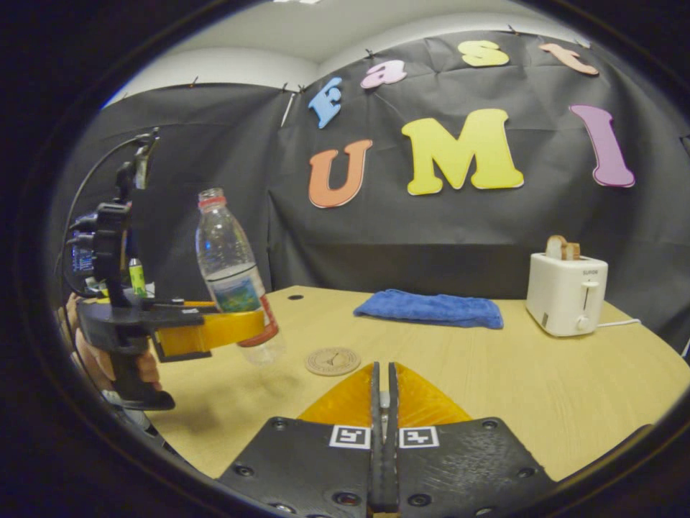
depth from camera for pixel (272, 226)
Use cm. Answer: 111.9 cm.
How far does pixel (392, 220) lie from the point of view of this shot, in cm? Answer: 74.0 cm.
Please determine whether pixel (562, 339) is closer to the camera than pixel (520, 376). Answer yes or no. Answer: No.
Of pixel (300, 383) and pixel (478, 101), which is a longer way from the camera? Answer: Pixel (478, 101).
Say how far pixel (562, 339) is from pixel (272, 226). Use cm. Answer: 121.2 cm.
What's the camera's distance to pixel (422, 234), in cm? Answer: 67.3 cm.
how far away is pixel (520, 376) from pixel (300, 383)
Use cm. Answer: 31.7 cm.
